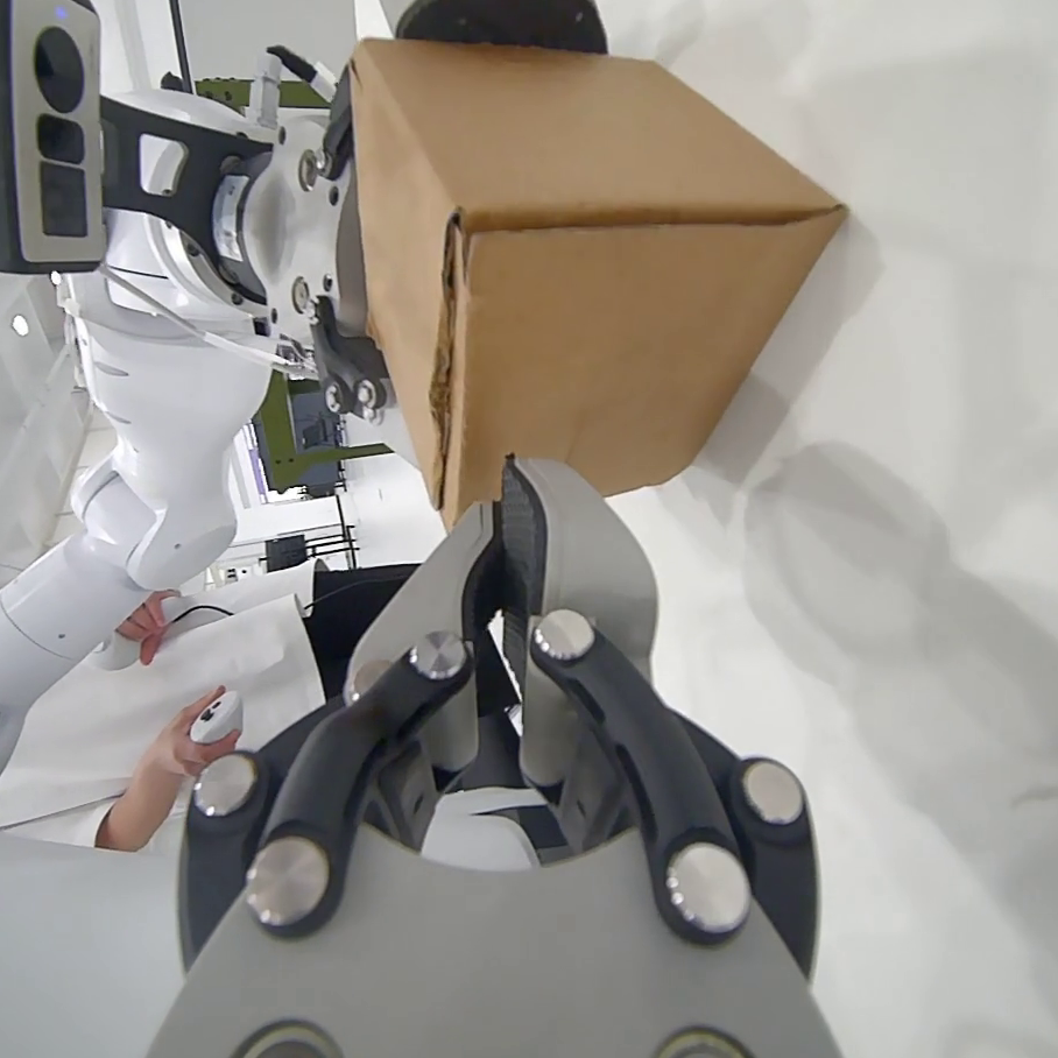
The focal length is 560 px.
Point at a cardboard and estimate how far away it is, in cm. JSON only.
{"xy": [587, 254], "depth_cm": 9.5}
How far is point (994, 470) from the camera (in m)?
0.09
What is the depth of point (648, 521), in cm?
20.0
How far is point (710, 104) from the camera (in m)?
0.13
